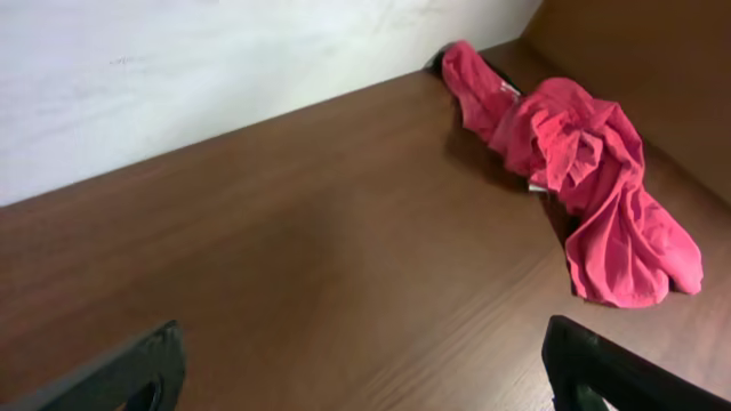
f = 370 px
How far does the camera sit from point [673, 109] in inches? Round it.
The depth is 31 in.
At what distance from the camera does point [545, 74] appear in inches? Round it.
The camera is 34 in from point [545, 74].
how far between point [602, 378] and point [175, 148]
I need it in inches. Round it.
Approximately 21 in.
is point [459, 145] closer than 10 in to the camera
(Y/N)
N
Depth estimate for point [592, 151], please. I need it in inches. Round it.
Point [592, 151] sits about 23 in away.
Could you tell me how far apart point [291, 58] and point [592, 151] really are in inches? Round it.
The distance is about 19 in.
